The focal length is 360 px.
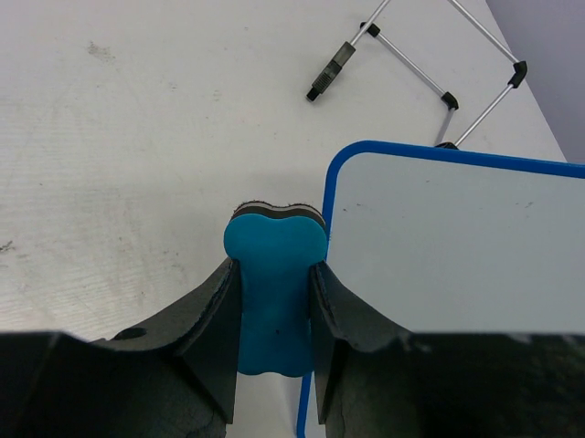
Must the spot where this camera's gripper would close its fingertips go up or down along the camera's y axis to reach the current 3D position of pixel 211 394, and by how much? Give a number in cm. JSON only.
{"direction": "down", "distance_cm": 2.2}

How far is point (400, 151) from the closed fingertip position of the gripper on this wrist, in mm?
83

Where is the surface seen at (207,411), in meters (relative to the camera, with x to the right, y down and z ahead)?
(-0.017, 0.039, 0.074)

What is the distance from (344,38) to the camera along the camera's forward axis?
412mm

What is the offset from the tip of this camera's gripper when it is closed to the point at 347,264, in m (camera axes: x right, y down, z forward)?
(0.036, 0.005, 0.043)

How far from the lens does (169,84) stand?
0.29 m

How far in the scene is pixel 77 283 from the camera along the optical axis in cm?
21.8

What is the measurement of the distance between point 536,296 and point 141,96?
0.983 ft

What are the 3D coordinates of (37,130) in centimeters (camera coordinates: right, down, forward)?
(-16.9, -6.2, 23.8)

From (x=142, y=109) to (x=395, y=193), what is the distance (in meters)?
0.21

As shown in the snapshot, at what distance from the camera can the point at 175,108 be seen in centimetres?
28.8

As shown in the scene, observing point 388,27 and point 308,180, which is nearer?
point 308,180

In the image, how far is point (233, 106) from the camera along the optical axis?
12.35 inches

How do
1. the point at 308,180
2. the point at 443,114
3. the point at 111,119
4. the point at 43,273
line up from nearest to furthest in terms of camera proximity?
the point at 43,273 < the point at 111,119 < the point at 308,180 < the point at 443,114

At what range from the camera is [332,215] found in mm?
187

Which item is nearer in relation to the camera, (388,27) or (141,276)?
(141,276)

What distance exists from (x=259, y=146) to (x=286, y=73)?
0.314ft

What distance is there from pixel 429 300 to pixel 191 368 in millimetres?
162

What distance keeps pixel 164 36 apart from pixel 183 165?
0.409 ft

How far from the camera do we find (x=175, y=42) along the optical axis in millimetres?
310

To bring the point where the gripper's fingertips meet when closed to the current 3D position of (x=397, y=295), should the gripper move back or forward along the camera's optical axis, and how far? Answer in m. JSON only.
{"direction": "forward", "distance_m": 0.047}

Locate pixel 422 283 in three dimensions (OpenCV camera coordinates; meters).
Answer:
(0.072, 0.033, 0.194)

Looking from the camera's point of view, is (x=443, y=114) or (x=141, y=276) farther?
(x=443, y=114)

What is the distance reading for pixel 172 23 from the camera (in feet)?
1.04

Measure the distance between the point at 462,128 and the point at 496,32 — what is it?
10.71 inches

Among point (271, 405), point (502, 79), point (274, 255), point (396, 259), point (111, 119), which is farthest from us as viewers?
point (502, 79)

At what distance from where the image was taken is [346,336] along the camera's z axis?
71mm
